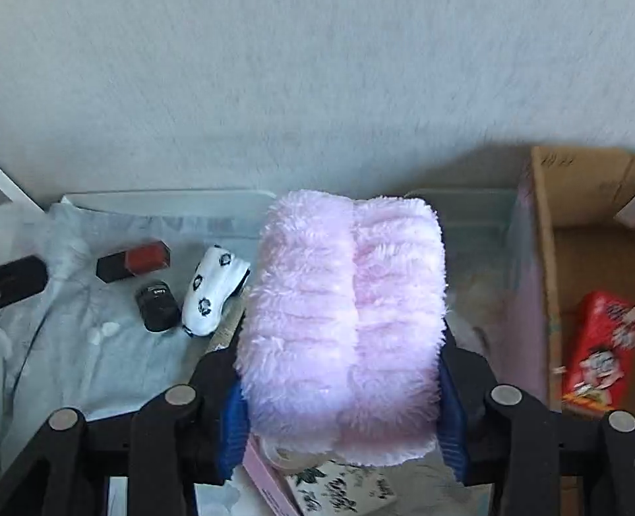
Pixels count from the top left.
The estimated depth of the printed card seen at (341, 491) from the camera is 24.3 centimeters.
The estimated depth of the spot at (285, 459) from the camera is 27.8 centimeters.
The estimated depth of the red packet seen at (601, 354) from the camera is 22.4 centimeters.
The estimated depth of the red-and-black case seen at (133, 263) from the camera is 36.0 centimeters.
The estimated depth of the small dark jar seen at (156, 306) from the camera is 33.2 centimeters.
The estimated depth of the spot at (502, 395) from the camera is 7.6 centimeters.
